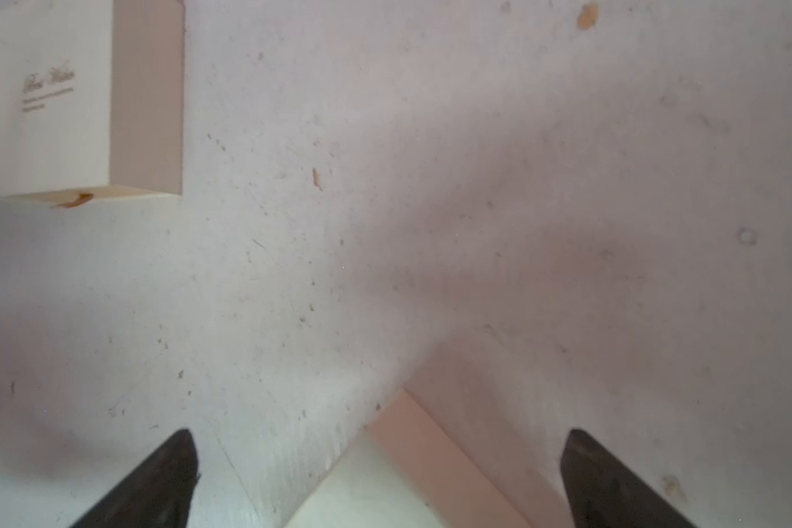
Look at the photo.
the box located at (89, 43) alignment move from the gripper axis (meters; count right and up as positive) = [-0.131, 0.082]
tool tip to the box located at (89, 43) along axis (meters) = 0.125
